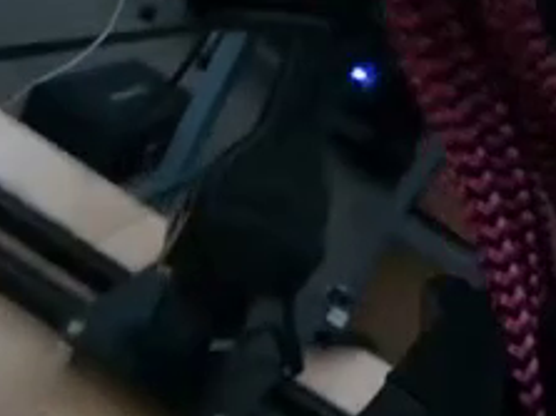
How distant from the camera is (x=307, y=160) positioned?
0.512 m

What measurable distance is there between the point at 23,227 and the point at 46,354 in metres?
0.109

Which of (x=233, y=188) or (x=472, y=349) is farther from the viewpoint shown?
(x=233, y=188)

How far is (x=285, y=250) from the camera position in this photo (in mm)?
506

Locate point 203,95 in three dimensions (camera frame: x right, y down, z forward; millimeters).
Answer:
(-198, -319, 2376)

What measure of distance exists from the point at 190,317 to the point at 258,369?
0.058m

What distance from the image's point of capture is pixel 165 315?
1.749ft

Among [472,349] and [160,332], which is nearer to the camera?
[472,349]

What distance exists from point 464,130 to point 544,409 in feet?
0.105

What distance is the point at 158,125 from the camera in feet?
7.995

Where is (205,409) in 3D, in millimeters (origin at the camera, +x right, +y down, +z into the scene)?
(-42, 126, 526)

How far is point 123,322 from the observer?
543mm

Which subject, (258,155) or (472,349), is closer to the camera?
(472,349)

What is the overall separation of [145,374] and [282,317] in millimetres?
91

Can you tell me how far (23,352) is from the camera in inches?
21.23

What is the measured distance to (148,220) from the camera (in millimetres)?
717

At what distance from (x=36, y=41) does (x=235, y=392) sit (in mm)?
2745

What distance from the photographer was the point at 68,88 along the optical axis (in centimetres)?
234.1

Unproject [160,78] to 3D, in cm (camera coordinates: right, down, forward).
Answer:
(-35.6, -41.6, 270.6)

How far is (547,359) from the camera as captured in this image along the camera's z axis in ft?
0.279

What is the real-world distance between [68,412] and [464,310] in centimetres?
45.4
